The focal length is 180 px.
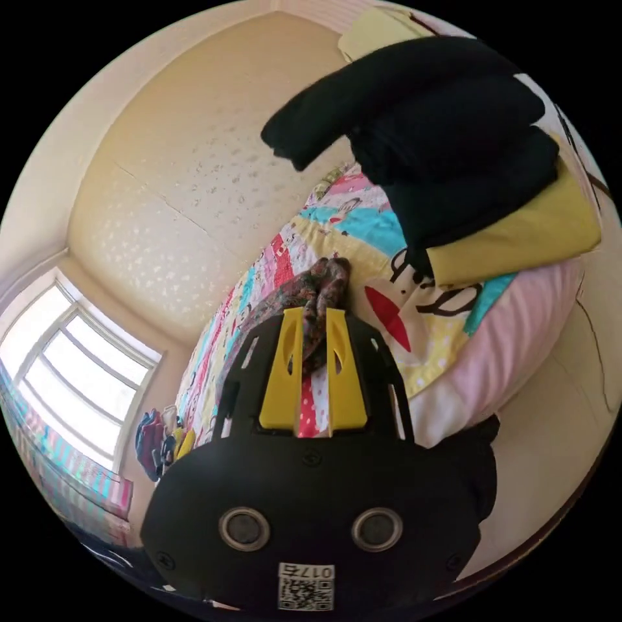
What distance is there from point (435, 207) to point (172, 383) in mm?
2393

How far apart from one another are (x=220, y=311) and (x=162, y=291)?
0.895m

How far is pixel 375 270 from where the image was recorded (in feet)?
1.136

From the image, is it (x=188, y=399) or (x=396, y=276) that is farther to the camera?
(x=188, y=399)

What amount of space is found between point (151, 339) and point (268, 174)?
2.290m

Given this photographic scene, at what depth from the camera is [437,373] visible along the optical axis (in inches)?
6.05

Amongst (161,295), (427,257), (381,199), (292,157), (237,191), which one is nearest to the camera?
(292,157)

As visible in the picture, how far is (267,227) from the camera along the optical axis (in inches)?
62.65

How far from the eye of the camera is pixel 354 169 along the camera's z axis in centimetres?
106.4

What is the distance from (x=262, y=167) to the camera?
127.7cm

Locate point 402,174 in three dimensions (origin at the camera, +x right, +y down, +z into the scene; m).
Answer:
(0.092, -0.141, 0.134)

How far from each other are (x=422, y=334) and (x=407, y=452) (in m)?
0.179

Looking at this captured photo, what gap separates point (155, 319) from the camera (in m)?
1.842

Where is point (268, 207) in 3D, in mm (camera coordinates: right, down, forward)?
(-390, -1014, 1489)

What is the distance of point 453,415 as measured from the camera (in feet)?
0.415

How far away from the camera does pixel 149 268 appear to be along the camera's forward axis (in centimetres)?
152.1

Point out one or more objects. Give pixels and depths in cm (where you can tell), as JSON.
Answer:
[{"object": "cartoon bedspread", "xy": [414, 350], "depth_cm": 18.5}, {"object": "patterned long sleeve", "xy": [304, 298]}, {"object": "window", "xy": [78, 363]}]

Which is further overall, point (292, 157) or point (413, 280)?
point (413, 280)
